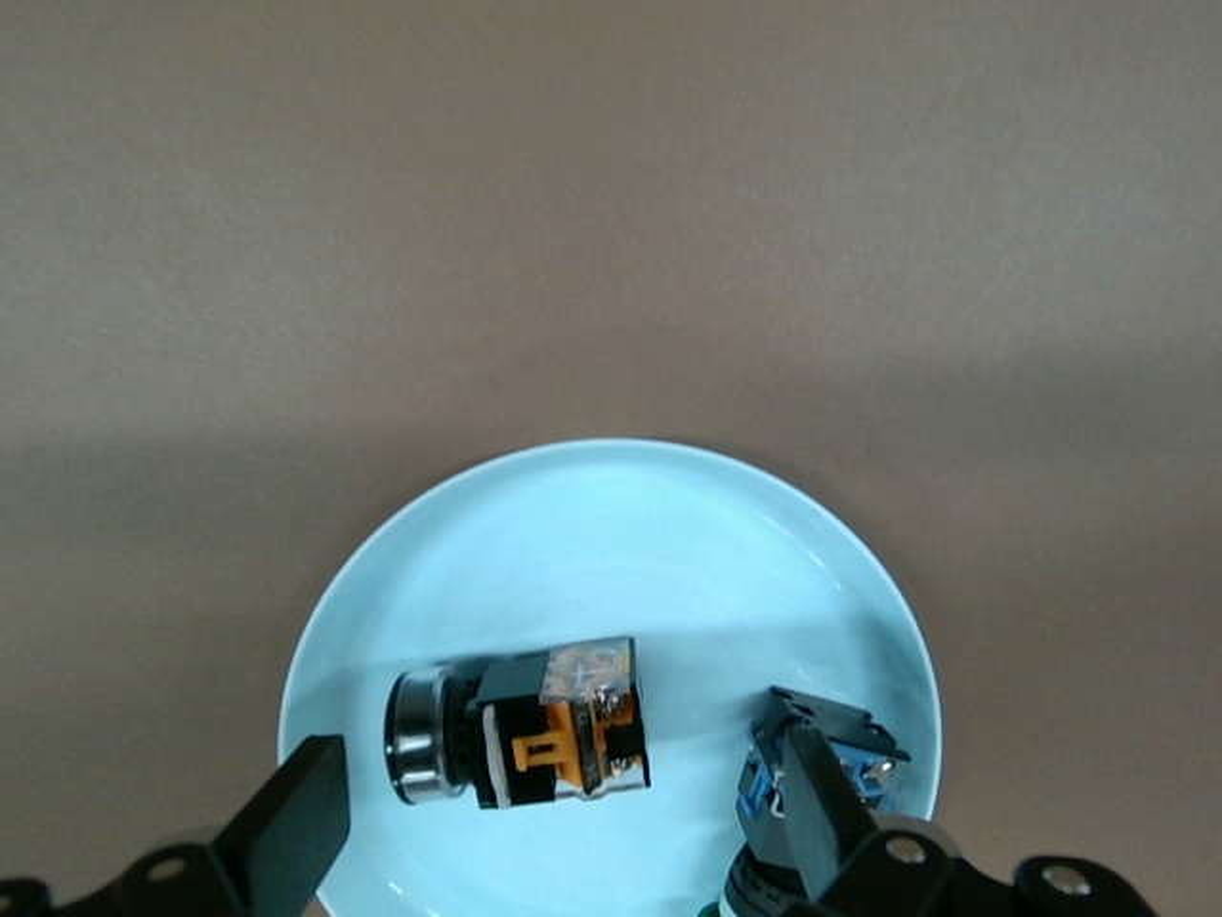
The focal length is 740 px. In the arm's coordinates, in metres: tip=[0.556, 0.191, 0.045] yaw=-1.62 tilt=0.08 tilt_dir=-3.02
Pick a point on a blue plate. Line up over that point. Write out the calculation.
Blue plate: pixel (575, 518)
Spot straight below the gripper: (575, 698)
Gap right in the picture ≈ -0.001 m
Gap up in the picture ≈ 0.038 m
Picture right, in the arm's axes = (cos(yaw), sin(yaw)) = (cos(-1.62), sin(-1.62)) = (-0.049, -0.999)
Picture up, in the arm's axes = (-sin(yaw), cos(yaw)) = (0.999, -0.049)
Move = gap right * picture right + gap up * picture up = -0.001 * (-0.049, -0.999) + 0.038 * (0.999, -0.049) = (0.038, -0.001) m
Goal = tip + move = (0.556, 0.191) + (0.038, -0.001) = (0.594, 0.190) m
Length of the move = sqrt(0.038^2 + (-0.001)^2) = 0.038 m
Already lined up (within 0.02 m)? 0.038 >= 0.02, so no
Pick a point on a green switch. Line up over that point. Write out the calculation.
Green switch: pixel (764, 830)
Spot straight below the gripper: (575, 698)
Gap right in the picture ≈ 0.049 m
Gap up in the picture ≈ -0.043 m
Picture right, in the arm's axes = (cos(yaw), sin(yaw)) = (cos(-1.62), sin(-1.62)) = (-0.049, -0.999)
Picture up, in the arm's axes = (-sin(yaw), cos(yaw)) = (0.999, -0.049)
Move = gap right * picture right + gap up * picture up = 0.049 * (-0.049, -0.999) + (-0.043) * (0.999, -0.049) = (-0.045, -0.047) m
Goal = tip + move = (0.556, 0.191) + (-0.045, -0.047) = (0.511, 0.144) m
Length of the move = sqrt((-0.045)^2 + (-0.047)^2) = 0.065 m
Already lined up (within 0.02 m)? 0.065 >= 0.02, so no
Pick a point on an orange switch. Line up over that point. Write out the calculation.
Orange switch: pixel (545, 726)
Spot straight below the gripper: (575, 698)
Gap right in the picture ≈ -0.009 m
Gap up in the picture ≈ -0.007 m
Picture right, in the arm's axes = (cos(yaw), sin(yaw)) = (cos(-1.62), sin(-1.62)) = (-0.049, -0.999)
Picture up, in the arm's axes = (-sin(yaw), cos(yaw)) = (0.999, -0.049)
Move = gap right * picture right + gap up * picture up = -0.009 * (-0.049, -0.999) + (-0.007) * (0.999, -0.049) = (-0.007, 0.009) m
Goal = tip + move = (0.556, 0.191) + (-0.007, 0.009) = (0.549, 0.200) m
Length of the move = sqrt((-0.007)^2 + 0.009^2) = 0.011 m
Already lined up (within 0.02 m)? 0.011 < 0.02, so yes
